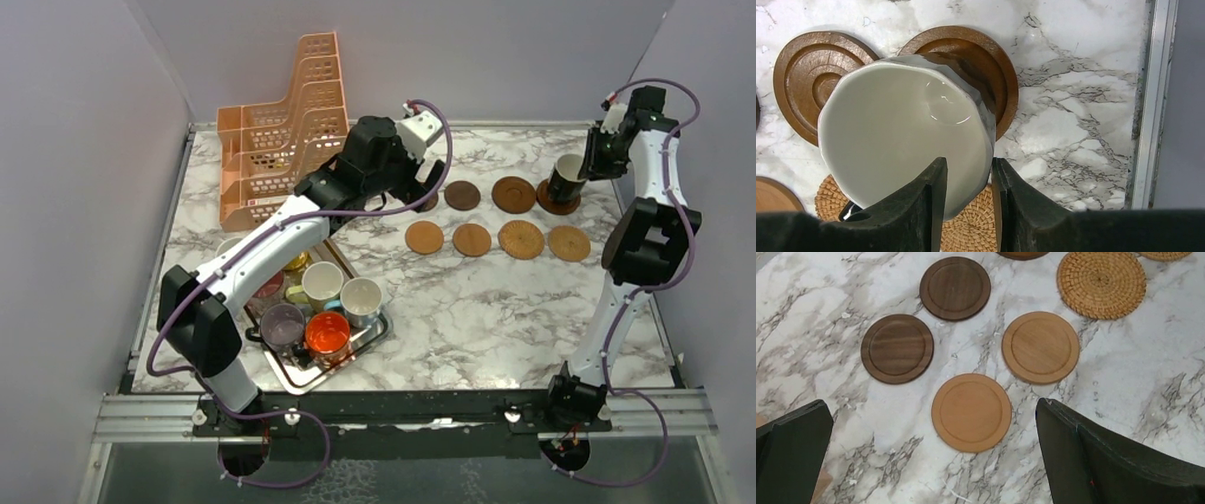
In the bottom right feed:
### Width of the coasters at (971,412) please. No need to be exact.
90mm

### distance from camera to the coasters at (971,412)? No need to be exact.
403mm

